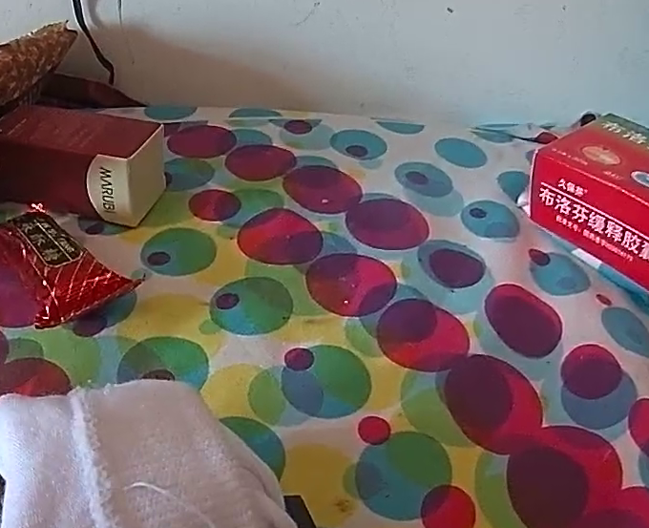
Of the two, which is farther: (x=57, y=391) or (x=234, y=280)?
(x=234, y=280)

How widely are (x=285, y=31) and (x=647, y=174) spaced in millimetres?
165

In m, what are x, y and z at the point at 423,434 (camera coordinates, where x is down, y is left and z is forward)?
(0.042, -0.027, 0.143)

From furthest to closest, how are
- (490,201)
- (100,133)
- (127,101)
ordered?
1. (127,101)
2. (490,201)
3. (100,133)

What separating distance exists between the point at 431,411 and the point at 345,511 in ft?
0.123

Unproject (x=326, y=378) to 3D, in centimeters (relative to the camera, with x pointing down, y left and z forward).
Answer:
(3.0, -0.1, 15.3)

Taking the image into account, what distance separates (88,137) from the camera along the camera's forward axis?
0.184 metres

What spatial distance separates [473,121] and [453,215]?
0.304 feet

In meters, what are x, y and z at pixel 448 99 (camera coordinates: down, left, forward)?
(-0.081, -0.064, 0.279)

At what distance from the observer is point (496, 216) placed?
21.9 cm

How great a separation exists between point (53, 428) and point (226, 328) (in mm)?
80

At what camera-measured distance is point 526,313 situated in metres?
0.181

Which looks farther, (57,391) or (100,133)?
(100,133)

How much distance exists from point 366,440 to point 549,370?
0.064 meters

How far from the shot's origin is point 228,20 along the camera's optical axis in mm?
248

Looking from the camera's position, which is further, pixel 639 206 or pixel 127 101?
pixel 127 101

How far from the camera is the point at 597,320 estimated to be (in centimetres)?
18.2

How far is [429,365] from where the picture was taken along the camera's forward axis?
0.527 ft

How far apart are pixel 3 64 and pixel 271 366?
15.1 cm

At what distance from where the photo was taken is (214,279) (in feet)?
0.579

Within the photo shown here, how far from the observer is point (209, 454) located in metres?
0.088

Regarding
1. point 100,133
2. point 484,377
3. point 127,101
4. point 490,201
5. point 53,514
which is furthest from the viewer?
point 127,101

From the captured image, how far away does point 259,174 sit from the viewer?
22.3 cm
